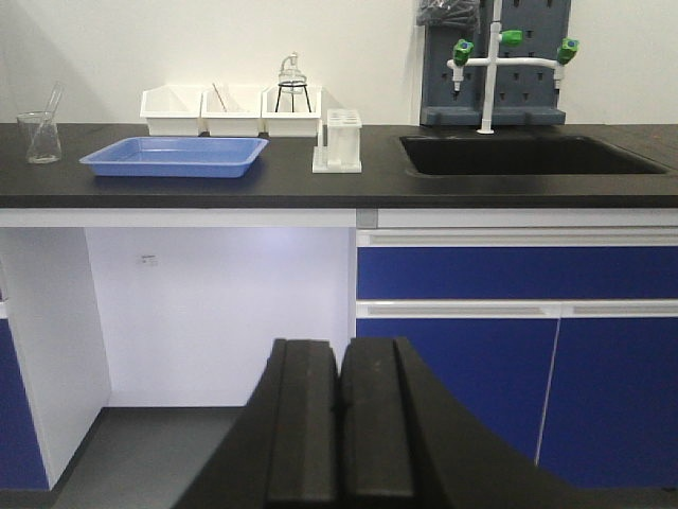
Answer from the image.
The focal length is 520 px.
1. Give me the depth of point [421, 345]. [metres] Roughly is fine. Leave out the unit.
1.03
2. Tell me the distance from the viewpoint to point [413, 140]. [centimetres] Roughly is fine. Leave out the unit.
140
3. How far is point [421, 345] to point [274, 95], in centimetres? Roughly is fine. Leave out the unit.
83
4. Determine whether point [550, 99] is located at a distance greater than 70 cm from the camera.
yes
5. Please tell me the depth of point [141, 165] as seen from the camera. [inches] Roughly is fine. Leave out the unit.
39
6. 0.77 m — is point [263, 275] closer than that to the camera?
no
